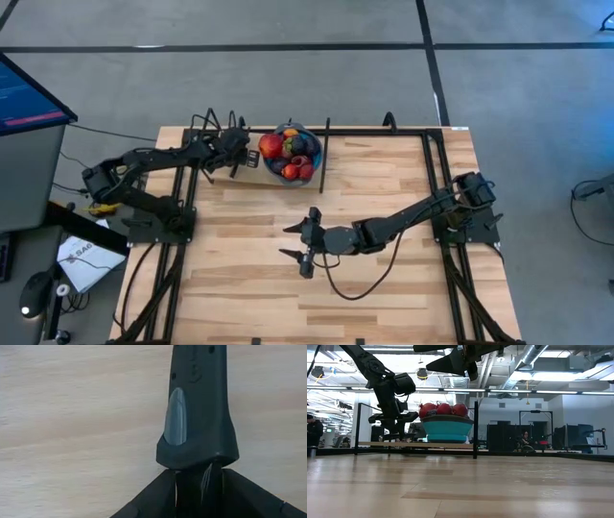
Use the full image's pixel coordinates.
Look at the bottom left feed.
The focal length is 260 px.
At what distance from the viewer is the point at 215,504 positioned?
0.09 metres

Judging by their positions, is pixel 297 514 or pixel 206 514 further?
pixel 206 514

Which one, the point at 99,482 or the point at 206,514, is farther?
the point at 99,482

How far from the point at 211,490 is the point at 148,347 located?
10.0 cm

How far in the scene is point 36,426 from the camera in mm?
145

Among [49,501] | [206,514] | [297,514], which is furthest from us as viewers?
[49,501]

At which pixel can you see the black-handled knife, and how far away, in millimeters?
[197,383], 98 millimeters

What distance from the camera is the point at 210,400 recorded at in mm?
91

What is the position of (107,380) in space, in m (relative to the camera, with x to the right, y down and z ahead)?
(-0.025, -0.029, 0.150)

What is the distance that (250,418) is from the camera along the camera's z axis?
0.453 ft

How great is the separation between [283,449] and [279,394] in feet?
0.10

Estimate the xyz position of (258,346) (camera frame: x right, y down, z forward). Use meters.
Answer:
(0.063, -0.051, 0.151)

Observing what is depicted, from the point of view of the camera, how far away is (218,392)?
0.292 feet

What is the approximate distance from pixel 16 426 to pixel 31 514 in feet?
0.15

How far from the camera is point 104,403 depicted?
14.6 centimetres

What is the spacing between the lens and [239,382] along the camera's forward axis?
145 mm

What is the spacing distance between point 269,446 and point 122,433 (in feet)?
0.26

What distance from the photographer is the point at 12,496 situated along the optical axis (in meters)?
0.14
